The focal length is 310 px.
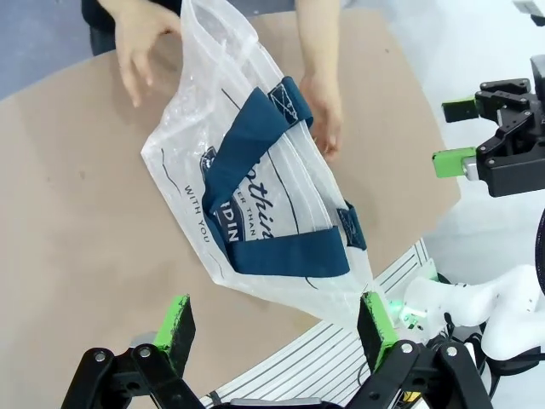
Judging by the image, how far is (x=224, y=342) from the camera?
48.5 cm

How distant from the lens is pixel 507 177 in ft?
0.502

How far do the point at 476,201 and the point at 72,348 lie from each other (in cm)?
129.6

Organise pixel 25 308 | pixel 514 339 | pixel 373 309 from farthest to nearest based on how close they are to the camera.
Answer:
1. pixel 514 339
2. pixel 25 308
3. pixel 373 309

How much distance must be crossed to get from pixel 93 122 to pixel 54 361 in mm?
386

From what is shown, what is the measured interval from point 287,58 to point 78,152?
0.435 m

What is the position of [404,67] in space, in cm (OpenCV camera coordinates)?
(35.7, -43.0, 74.3)

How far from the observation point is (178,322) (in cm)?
11.7

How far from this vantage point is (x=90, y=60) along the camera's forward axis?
40.7cm

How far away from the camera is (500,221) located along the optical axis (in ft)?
3.154

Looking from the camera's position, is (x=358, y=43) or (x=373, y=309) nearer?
(x=373, y=309)

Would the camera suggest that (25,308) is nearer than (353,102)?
Yes

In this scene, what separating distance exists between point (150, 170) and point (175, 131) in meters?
0.088

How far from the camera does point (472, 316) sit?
2.164ft

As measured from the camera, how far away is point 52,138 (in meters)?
0.380

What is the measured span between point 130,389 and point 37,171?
44.6cm

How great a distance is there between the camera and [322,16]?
1.288 feet

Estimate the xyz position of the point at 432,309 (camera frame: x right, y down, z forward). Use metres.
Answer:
(0.429, 0.249, 0.760)

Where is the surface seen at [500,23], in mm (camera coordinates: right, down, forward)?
(731, -648, 664)

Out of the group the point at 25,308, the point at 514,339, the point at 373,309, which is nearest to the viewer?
the point at 373,309

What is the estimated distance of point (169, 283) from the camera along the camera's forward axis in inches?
17.88

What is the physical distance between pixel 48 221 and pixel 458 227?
1.323m

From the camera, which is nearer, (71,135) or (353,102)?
(71,135)
